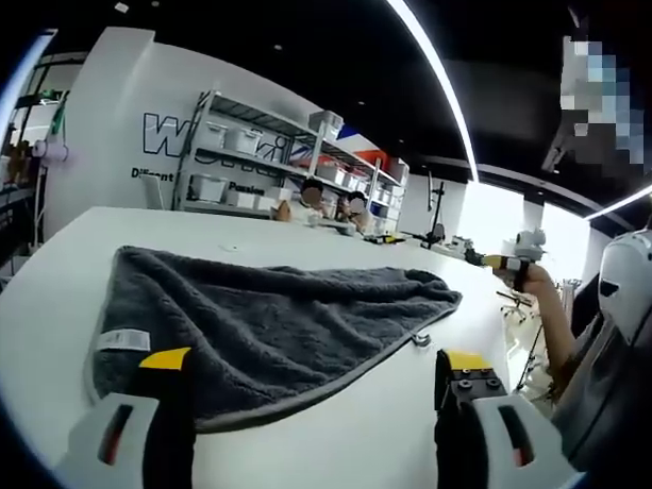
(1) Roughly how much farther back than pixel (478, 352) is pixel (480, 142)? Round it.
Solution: 306 cm.
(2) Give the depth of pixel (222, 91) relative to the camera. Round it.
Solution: 208 cm.
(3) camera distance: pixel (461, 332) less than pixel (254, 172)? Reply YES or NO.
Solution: YES.
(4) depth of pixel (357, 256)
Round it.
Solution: 78 cm.
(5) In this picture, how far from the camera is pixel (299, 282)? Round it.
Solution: 31 cm.
